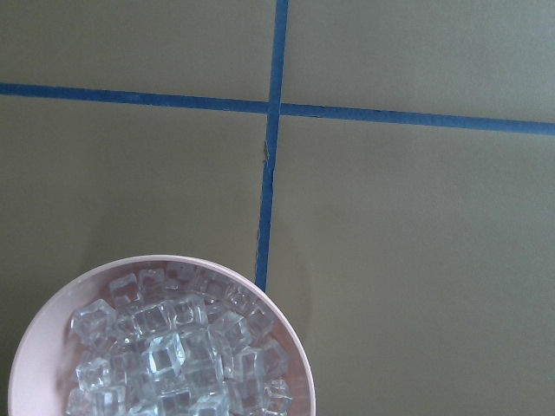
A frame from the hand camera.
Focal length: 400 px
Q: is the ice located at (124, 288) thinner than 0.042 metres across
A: Yes
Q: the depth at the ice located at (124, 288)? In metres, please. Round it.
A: Roughly 0.31 metres
